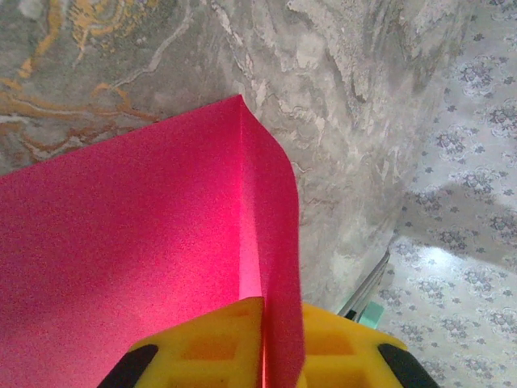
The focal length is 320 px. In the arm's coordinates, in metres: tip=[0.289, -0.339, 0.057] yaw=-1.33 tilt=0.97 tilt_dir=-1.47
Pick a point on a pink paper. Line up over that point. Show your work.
Pink paper: at (139, 232)
Where the gripper would land: (185, 265)
Gap right in the image ≈ -0.012 m
Gap up in the image ≈ 0.022 m
Image right, in the arm's axes = (cos(yaw), sin(yaw)) = (cos(-1.33), sin(-1.33)) = (0.238, -0.971)
Image up, in the arm's axes = (-sin(yaw), cos(yaw)) = (0.971, 0.238)
Move = gap right * image right + gap up * image up = -0.012 * (0.238, -0.971) + 0.022 * (0.971, 0.238) = (0.019, 0.017) m
New position = tip + move = (0.289, -0.339) + (0.019, 0.017) = (0.308, -0.322) m
Length of the move = sqrt(0.019^2 + 0.017^2) = 0.025 m
Lined up before moving (within 0.02 m)? 0.025 >= 0.02, so no
